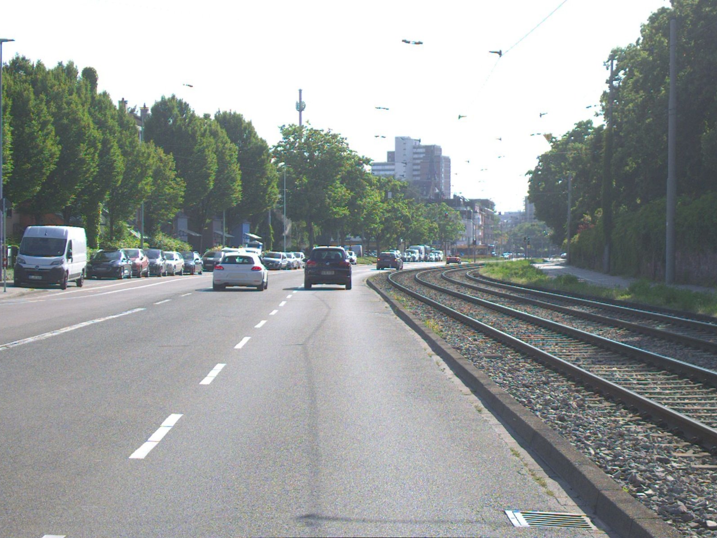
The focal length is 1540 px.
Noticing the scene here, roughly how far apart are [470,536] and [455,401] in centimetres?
745

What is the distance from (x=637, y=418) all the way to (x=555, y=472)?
3.75 meters

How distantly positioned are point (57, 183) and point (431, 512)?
7133 centimetres

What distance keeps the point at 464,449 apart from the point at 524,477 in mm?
1424

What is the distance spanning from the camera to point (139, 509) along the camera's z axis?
905 centimetres

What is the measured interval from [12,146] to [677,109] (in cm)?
2847

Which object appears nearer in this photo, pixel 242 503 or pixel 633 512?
pixel 633 512

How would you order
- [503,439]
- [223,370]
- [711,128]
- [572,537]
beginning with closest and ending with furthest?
[572,537]
[503,439]
[223,370]
[711,128]

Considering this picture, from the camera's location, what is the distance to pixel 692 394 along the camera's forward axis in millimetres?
17412

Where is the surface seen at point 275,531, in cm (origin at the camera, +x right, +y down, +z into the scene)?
(-45, 142, 837)

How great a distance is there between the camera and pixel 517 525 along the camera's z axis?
342 inches

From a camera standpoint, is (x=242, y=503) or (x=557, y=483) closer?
(x=242, y=503)

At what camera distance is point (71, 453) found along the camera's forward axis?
1129 cm

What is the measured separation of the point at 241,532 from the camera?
8199 millimetres

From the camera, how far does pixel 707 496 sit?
9294 mm

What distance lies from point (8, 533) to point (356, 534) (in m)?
1.85

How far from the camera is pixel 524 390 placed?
16.4 metres

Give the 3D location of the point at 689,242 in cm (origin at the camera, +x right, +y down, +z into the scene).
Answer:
(1270, -100, 5889)

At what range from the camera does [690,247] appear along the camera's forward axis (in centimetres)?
5928

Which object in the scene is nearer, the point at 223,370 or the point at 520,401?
the point at 520,401

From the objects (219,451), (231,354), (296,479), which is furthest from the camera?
(231,354)

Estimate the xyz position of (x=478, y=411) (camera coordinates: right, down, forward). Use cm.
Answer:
(116, 137, 1487)

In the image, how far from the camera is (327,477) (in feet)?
33.8
